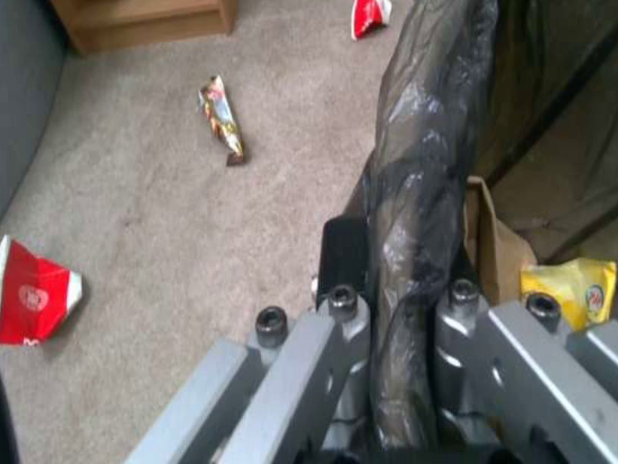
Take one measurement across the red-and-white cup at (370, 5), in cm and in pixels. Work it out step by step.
Actual size ≈ 9.7 cm
Edges: (353, 5), (392, 7)
Apparent size = √((392 − 353)² + (7 − 5)²) = 39 px
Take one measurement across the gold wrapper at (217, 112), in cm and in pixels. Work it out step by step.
Actual size ≈ 17.5 cm
Edges: (207, 82), (235, 163)
Apparent size = √((235 − 207)² + (163 − 82)²) = 86 px
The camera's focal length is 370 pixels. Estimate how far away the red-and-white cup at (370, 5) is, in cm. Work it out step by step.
Distance from the camera = focal length × actual size / apparent size = 370 × 9.7 / 39 = 92.0 cm
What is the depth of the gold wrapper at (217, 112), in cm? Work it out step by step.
Distance from the camera = focal length × actual size / apparent size = 370 × 17.5 / 86 = 75.3 cm
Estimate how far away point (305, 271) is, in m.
0.588
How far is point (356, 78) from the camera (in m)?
0.810
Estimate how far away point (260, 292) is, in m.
0.577
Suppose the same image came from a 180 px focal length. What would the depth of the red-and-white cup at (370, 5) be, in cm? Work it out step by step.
Distance from the camera = focal length × actual size / apparent size = 180 × 9.7 / 39 = 44.8 cm
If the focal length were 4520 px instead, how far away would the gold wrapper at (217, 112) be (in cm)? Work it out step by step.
Distance from the camera = focal length × actual size / apparent size = 4520 × 17.5 / 86 = 919.8 cm
